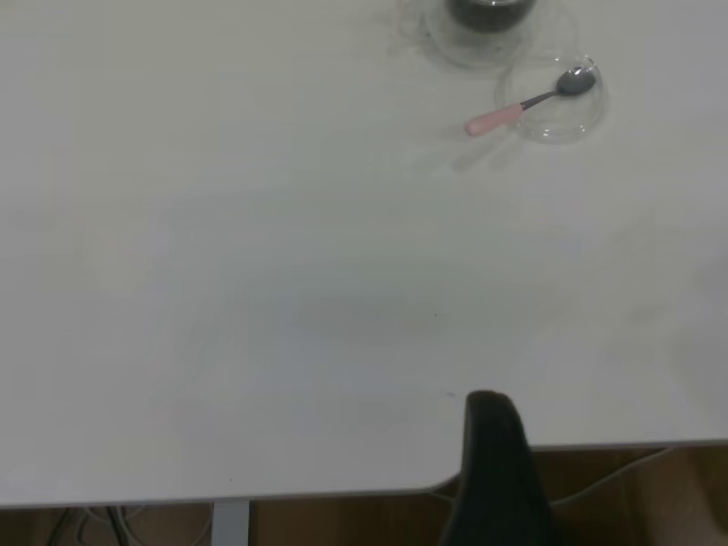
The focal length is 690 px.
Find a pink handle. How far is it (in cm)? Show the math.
Pixel: (484, 124)
Edge pixels: (467, 130), (523, 108)
Span in pixels = √((523 - 467)² + (130 - 108)²) = 60 px
Actual span ≈ 4.9 cm
Depth = focal length · actual span / span in pixels = 690 · 4.9 / 60 = 56.4 cm
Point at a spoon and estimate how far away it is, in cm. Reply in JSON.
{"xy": [575, 82], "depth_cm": 57.2}
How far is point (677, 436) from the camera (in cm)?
46.1
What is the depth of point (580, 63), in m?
0.59
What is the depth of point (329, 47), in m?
0.60
